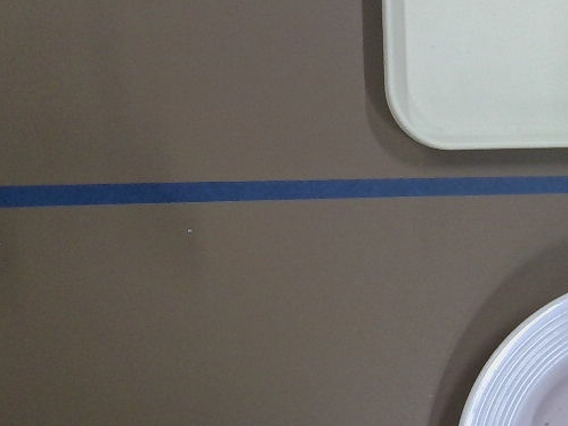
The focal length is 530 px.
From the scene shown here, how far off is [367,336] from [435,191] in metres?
0.09

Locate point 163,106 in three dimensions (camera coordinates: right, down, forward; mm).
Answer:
(-60, -53, 269)

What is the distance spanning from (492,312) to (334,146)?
0.420 ft

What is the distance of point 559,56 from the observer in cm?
29.8

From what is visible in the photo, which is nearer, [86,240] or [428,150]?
[86,240]

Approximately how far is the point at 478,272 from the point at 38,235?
0.750ft

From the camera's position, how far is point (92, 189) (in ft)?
0.86

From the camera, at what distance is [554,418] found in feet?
0.94

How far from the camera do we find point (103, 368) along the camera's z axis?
260mm

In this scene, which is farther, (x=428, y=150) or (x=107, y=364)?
(x=428, y=150)

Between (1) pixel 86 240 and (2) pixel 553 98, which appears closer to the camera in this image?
(1) pixel 86 240

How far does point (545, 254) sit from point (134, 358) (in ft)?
0.76

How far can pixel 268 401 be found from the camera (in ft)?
0.89

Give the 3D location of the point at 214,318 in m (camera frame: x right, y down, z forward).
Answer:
(-0.035, 0.053, 0.269)

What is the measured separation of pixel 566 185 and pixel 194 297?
218 mm

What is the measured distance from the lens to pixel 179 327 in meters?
0.27

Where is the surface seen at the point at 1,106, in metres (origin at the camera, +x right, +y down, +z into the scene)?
(-0.133, -0.050, 0.258)

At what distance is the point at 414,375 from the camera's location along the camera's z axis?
28.3cm

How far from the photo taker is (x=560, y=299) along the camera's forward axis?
28.0cm

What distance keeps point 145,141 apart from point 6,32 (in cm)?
8.0

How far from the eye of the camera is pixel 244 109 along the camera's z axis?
274 mm
